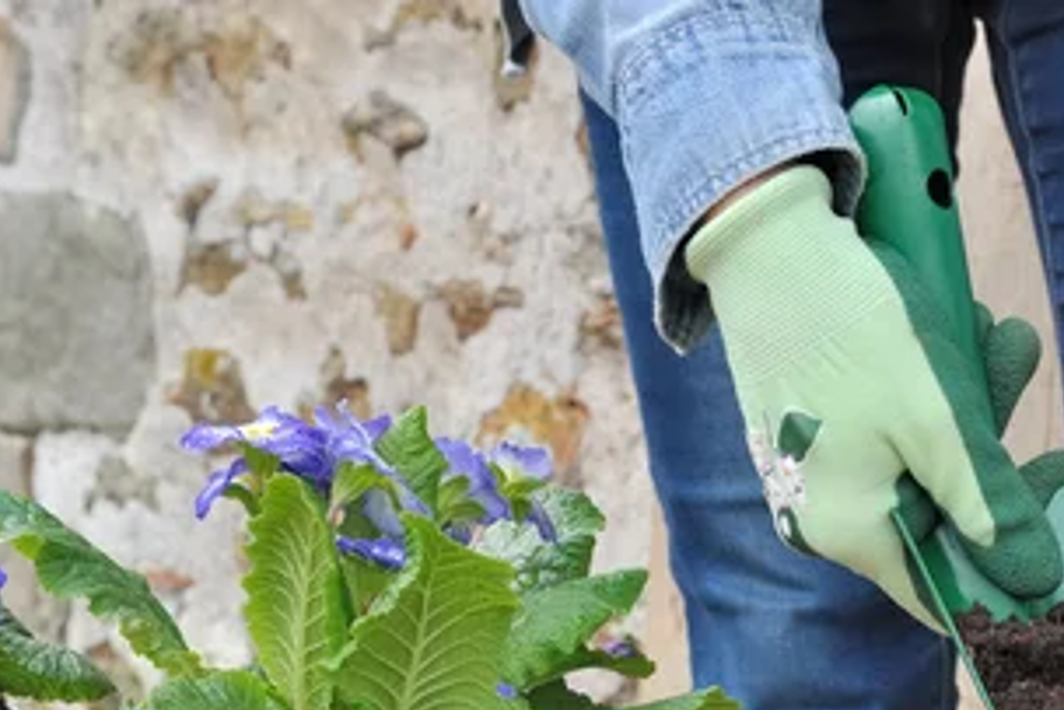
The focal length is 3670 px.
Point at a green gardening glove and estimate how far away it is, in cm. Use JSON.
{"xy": [862, 393], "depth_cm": 121.0}
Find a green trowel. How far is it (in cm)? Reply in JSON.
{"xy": [943, 264], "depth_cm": 124.4}
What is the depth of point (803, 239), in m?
1.22
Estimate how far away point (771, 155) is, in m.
1.21
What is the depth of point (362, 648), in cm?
114.9
